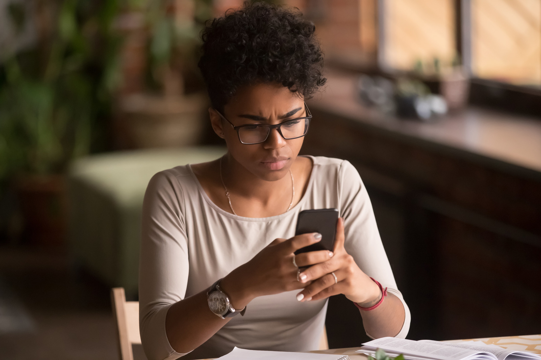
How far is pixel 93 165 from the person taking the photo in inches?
251

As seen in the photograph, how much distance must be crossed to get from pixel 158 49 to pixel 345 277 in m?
5.43

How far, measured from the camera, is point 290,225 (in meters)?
2.61

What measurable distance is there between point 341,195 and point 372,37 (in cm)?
476

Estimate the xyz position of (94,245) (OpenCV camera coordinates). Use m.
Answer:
(-0.87, 0.33, 6.00)

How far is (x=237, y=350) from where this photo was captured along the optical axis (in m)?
2.11

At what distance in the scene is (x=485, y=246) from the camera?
424 centimetres

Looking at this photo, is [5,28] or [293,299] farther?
[5,28]

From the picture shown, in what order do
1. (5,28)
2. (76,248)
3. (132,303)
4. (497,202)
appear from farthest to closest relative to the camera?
(5,28)
(76,248)
(497,202)
(132,303)

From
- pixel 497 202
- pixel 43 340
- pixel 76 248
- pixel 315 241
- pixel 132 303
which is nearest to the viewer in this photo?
pixel 315 241

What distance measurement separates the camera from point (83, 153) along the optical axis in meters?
7.89

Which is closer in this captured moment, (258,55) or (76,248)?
(258,55)

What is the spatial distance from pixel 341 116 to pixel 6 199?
9.41 ft

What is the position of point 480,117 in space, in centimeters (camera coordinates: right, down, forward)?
(90, -27, 521)

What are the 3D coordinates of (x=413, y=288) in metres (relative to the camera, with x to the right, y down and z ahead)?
(0.56, 0.42, 4.73)

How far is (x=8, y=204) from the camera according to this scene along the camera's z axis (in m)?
7.76

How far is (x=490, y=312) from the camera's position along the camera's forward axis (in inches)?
168

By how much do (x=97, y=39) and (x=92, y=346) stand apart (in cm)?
320

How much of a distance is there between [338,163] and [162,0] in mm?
5094

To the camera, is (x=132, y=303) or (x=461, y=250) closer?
(x=132, y=303)

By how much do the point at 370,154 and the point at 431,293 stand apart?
0.94 meters

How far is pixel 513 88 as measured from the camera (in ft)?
17.2

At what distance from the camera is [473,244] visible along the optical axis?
4352 mm
